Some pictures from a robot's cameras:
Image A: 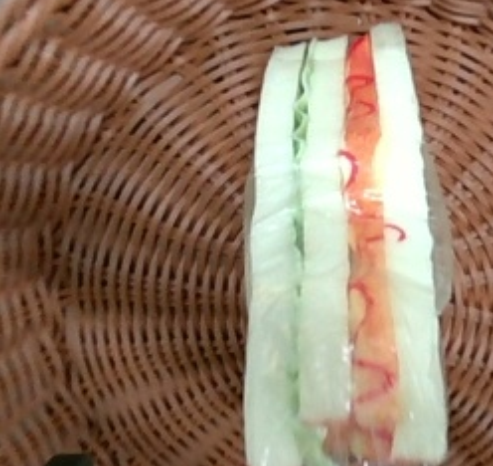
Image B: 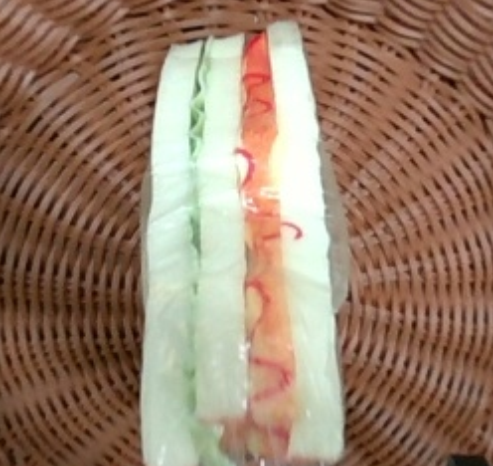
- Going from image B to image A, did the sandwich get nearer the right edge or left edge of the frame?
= right edge
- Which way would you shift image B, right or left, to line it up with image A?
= right
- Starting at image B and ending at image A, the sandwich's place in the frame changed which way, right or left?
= right
